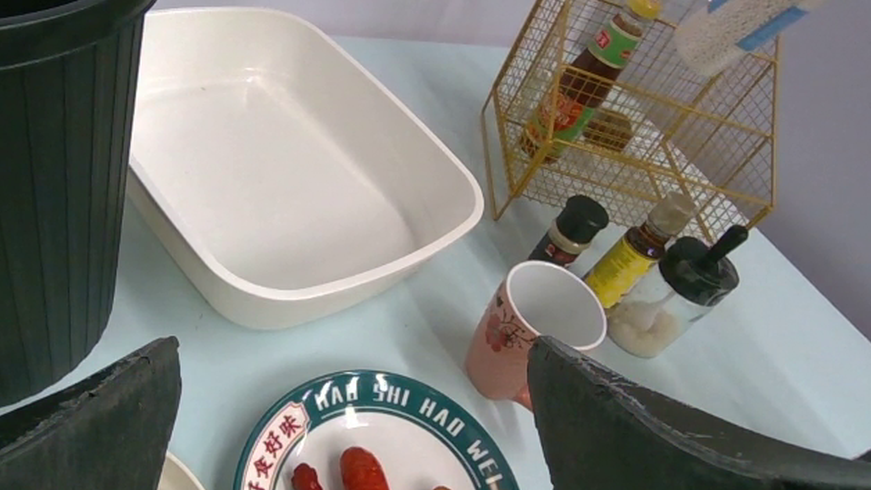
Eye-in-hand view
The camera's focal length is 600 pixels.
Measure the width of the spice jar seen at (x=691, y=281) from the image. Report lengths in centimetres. 6.0 cm wide.
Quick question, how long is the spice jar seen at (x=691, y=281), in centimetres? That's around 15.0 cm.
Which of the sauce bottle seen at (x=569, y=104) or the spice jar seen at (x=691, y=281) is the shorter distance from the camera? I'd say the spice jar.
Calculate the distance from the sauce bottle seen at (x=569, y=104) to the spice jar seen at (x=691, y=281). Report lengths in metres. It's about 0.233 m.
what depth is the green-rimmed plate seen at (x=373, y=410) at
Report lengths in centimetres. 44.3 cm from the camera.
